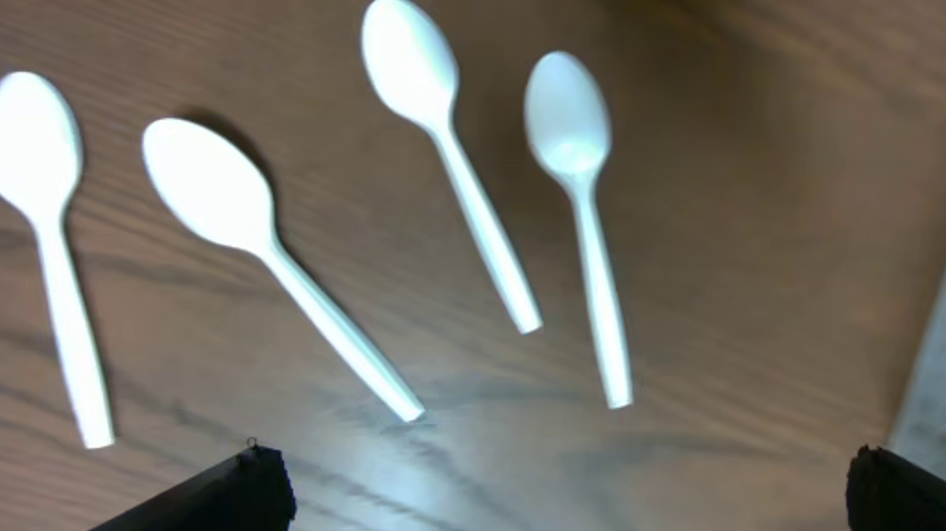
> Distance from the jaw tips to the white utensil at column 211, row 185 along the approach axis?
18.1 centimeters
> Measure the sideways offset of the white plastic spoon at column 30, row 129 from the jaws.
23.2 centimeters left
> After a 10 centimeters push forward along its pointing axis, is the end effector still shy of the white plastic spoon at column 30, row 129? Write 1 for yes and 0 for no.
1
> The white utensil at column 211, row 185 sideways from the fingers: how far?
15.4 centimeters left
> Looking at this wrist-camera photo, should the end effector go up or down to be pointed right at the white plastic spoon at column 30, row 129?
up
